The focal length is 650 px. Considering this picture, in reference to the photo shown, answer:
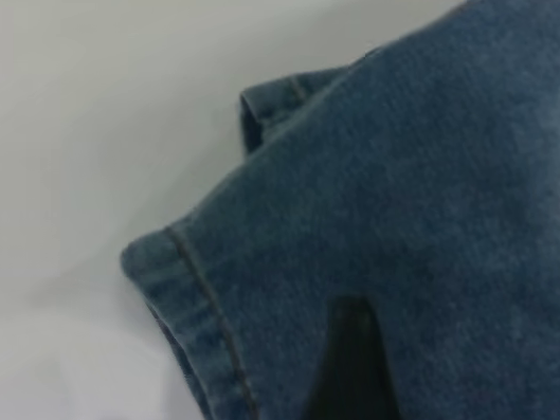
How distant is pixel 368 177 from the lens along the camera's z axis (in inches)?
7.43

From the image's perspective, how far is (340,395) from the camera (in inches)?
3.60

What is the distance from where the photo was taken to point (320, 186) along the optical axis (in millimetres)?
190

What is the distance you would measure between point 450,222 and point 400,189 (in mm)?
17

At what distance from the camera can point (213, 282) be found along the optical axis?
0.634 ft

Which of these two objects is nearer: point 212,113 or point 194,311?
point 194,311

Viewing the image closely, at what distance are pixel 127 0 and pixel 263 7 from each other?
52 mm

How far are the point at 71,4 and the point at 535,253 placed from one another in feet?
0.611

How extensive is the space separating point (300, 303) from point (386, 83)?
6.9cm

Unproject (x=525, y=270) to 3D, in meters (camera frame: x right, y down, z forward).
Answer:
(0.068, 0.017, 0.183)

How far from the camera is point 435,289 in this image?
185 millimetres

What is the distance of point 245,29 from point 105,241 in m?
0.097

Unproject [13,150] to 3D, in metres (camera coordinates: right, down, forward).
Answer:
(-0.096, -0.021, 0.233)

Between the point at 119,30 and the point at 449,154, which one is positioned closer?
the point at 449,154

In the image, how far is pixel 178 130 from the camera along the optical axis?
240mm

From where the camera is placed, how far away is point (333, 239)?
7.48 inches

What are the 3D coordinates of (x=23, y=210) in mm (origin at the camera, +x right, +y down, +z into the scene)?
(-90, 0, 229)

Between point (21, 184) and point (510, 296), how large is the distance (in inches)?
6.55

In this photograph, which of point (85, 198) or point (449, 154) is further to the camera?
point (85, 198)

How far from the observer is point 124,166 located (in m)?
0.235

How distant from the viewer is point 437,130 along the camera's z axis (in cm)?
18.6
